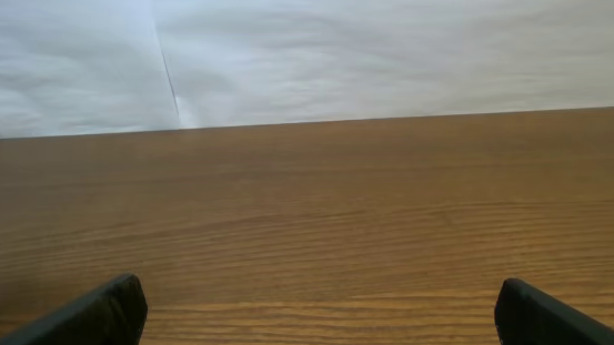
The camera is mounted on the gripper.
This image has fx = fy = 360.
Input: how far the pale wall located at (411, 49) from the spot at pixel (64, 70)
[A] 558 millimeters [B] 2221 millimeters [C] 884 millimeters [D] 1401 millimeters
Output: [A] 558 millimeters
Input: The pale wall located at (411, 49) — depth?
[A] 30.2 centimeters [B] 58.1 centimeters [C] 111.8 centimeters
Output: [B] 58.1 centimeters
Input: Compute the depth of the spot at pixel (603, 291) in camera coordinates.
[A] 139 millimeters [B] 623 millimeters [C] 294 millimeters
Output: [C] 294 millimeters
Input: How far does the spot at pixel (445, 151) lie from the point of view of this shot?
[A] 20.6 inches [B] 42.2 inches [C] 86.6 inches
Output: [A] 20.6 inches
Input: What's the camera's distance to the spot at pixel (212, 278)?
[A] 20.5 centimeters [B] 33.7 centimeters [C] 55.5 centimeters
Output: [B] 33.7 centimeters
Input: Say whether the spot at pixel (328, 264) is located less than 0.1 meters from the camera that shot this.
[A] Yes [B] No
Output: [B] No
